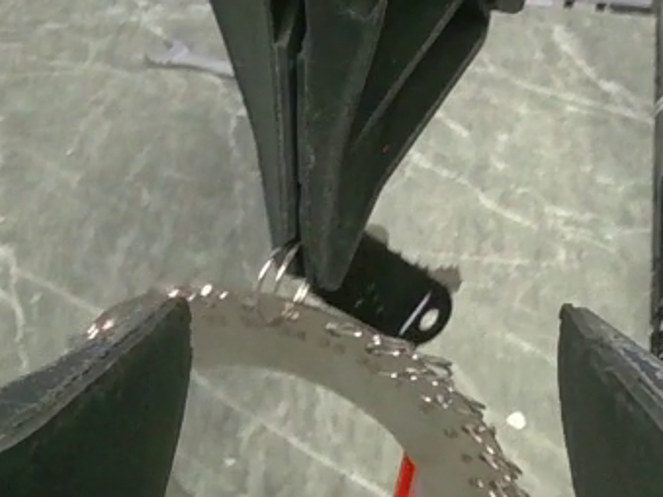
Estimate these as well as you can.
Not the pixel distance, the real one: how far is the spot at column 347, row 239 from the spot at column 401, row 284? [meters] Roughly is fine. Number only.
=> 0.03
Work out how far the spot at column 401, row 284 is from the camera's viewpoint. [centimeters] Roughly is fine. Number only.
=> 23
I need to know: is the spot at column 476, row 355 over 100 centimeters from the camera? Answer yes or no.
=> no
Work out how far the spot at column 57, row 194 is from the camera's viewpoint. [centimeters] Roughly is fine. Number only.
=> 63
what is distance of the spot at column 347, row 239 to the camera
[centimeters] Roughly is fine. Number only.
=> 20
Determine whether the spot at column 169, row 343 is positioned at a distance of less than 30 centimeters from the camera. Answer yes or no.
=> yes
